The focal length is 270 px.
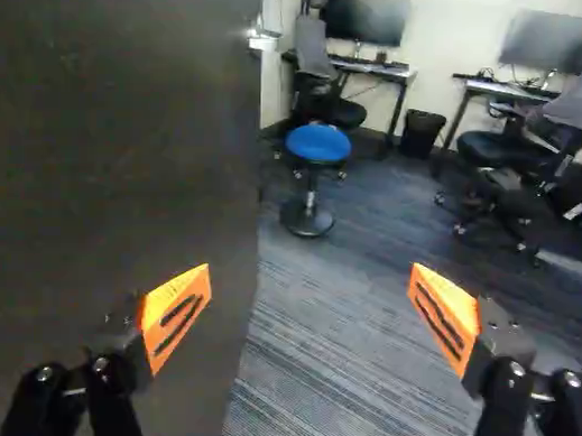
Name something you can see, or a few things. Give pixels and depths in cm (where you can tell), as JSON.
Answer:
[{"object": "blue-seated stool", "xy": [316, 145], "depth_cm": 127.6}, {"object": "dark door", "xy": [104, 145]}]

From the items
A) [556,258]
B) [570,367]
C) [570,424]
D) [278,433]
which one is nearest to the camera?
[570,424]

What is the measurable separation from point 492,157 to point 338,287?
3.659 feet

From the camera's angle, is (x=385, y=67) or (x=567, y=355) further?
(x=385, y=67)

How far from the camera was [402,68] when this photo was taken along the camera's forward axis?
7.622 ft

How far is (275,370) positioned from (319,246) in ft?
2.251

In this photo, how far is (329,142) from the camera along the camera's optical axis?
1297 mm

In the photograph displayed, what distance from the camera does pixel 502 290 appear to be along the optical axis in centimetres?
132.1

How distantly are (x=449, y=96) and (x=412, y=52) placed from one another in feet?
1.786

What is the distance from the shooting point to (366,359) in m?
1.024

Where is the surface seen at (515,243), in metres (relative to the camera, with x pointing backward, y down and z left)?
(-1.620, 0.164, -1.426)

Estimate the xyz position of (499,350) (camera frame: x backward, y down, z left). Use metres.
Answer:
(-0.109, 0.056, -0.088)

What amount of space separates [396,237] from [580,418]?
1.622 meters

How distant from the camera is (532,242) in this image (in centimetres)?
165.6

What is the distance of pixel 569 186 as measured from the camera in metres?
1.982

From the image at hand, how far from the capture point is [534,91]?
193.9 cm

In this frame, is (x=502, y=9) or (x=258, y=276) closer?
(x=258, y=276)

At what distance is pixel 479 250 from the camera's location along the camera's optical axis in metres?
1.555
